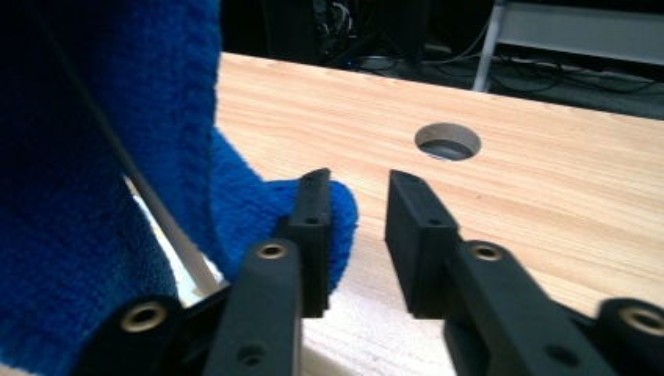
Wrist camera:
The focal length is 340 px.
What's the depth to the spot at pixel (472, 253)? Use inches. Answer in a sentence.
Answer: The spot at pixel (472, 253) lies at roughly 2.7 in from the camera.
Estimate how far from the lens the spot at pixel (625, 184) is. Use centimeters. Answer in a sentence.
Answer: The spot at pixel (625, 184) is at a depth of 22.0 cm.
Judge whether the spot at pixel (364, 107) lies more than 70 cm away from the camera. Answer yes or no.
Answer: no
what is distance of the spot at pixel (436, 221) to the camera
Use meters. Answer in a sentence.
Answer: The spot at pixel (436, 221) sits 0.077 m from the camera.
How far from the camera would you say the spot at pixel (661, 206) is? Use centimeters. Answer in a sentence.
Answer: The z-distance from the camera to the spot at pixel (661, 206) is 20.5 cm.
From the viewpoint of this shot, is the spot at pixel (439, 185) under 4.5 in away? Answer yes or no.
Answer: no
